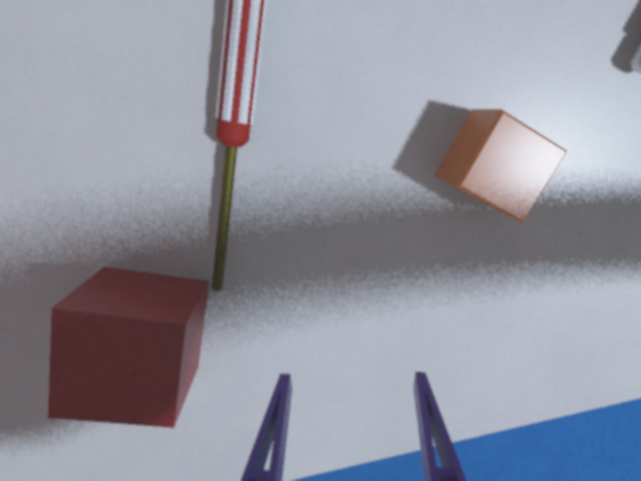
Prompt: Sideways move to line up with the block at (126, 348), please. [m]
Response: left by 0.08

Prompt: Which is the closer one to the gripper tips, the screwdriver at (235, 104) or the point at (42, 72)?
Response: screwdriver at (235, 104)

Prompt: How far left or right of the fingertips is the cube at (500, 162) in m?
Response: right by 0.06

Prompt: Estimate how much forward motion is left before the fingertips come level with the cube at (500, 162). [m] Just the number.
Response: 0.07

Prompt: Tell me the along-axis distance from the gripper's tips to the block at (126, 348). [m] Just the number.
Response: 0.03

